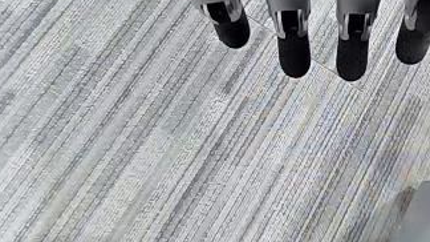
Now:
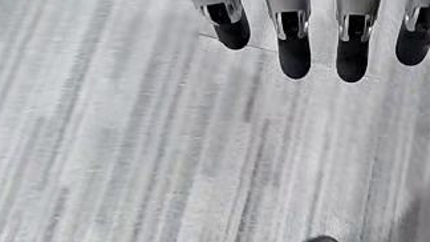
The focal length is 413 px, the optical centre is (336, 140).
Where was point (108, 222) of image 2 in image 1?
[46, 144]
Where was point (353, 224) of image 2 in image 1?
[297, 227]
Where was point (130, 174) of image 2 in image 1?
[87, 103]
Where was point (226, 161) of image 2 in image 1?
[192, 124]
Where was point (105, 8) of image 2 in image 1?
out of view
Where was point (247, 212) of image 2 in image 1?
[196, 180]
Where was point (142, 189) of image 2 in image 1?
[95, 123]
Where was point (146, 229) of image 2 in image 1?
[85, 165]
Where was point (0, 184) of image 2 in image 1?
out of view
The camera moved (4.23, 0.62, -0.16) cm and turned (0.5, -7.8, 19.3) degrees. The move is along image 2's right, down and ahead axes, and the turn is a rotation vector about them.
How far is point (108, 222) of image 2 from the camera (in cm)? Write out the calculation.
Match in image 1: (46, 144)
Lens distortion: small
With the camera's turn undone = (46, 144) rotated by (-0.5, 7.8, -19.3) degrees = (138, 226)
Disparity in x = 138 - 108 = 30 px
Pixels from centre = 138 - 336 = -198 px
Depth = (focal length * move right - pixels from centre * move ahead) / disparity = (413 * 4.23 - (-198) * (-0.16)) / 30 = (1746.99 - 31.68) / 30 = 1715.31 / 30 = 57.2 cm
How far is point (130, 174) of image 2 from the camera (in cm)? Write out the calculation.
Match in image 1: (87, 103)
Lens distortion: small
With the camera's turn undone = (87, 103) rotated by (-0.5, 7.8, -19.3) degrees = (160, 179)
Disparity in x = 160 - 130 = 30 px
Pixels from centre = 160 - 336 = -176 px
Depth = (focal length * move right - pixels from centre * move ahead) / disparity = (413 * 4.23 - (-176) * (-0.16)) / 30 = (1746.99 - 28.16) / 30 = 1718.83 / 30 = 57.3 cm
